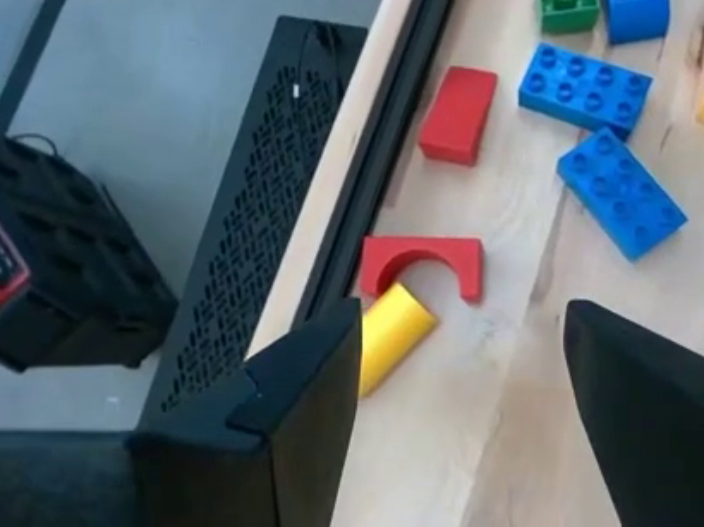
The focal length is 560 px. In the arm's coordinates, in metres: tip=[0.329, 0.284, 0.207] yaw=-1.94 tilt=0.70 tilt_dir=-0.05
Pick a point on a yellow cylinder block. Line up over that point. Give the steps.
Yellow cylinder block: pixel (395, 335)
Spot straight below the gripper: (531, 371)
Offset right in the picture ≈ -0.063 m
Offset up in the picture ≈ 0.016 m
Picture right, in the arm's axes = (cos(yaw), sin(yaw)) = (cos(-1.94), sin(-1.94)) = (-0.361, -0.933)
Picture up, in the arm's axes = (-sin(yaw), cos(yaw)) = (0.933, -0.361)
Move = offset right × picture right + offset up × picture up = -0.063 × (-0.361, -0.933) + 0.016 × (0.933, -0.361) = (0.038, 0.053) m
Goal = tip + move = (0.329, 0.284) + (0.038, 0.053) = (0.367, 0.337) m
Length of the move = √(0.038² + 0.053²) = 0.065 m
Lined up before moving (within 0.02 m)? 0.065 ≥ 0.02, so no
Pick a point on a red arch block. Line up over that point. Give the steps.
Red arch block: pixel (423, 246)
Spot straight below the gripper: (531, 371)
Offset right in the picture ≈ -0.047 m
Offset up in the picture ≈ 0.060 m
Picture right, in the arm's axes = (cos(yaw), sin(yaw)) = (cos(-1.94), sin(-1.94)) = (-0.361, -0.933)
Picture up, in the arm's axes = (-sin(yaw), cos(yaw)) = (0.933, -0.361)
Move = offset right × picture right + offset up × picture up = -0.047 × (-0.361, -0.933) + 0.060 × (0.933, -0.361) = (0.073, 0.022) m
Goal = tip + move = (0.329, 0.284) + (0.073, 0.022) = (0.402, 0.306) m
Length of the move = √(0.073² + 0.022²) = 0.076 m
Lined up before moving (within 0.02 m)? 0.076 ≥ 0.02, so no
